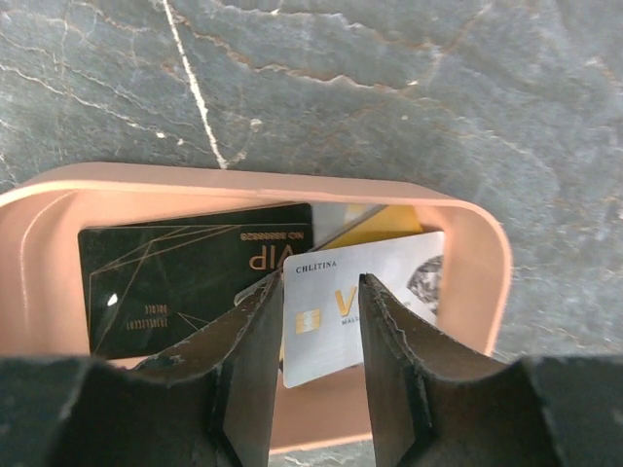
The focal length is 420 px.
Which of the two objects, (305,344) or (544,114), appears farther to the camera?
(544,114)

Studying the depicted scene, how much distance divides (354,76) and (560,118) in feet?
0.376

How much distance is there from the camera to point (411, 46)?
0.171m

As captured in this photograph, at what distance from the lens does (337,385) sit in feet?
0.649

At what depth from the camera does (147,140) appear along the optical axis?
0.152 m

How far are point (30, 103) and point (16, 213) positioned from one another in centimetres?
3.6

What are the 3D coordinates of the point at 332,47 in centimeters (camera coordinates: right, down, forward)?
(0.8, -7.2, 16.1)

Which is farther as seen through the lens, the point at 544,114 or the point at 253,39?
the point at 544,114

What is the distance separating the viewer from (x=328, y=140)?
172 millimetres

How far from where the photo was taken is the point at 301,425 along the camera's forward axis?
6.78 inches

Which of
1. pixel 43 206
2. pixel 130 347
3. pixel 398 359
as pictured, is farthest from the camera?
pixel 130 347

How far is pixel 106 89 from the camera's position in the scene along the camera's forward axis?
14.3cm

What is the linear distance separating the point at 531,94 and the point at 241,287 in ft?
0.532

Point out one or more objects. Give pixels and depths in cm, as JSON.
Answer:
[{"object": "black card", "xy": [187, 272], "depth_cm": 16.4}, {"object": "yellow card", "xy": [382, 222], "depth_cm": 18.5}, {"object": "white card", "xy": [323, 321], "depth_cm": 17.8}]

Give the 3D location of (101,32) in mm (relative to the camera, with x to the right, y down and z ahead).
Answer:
(-68, -65, 138)

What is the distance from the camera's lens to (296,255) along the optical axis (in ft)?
0.541

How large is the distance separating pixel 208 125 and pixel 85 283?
73mm

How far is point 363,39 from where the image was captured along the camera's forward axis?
0.164 metres
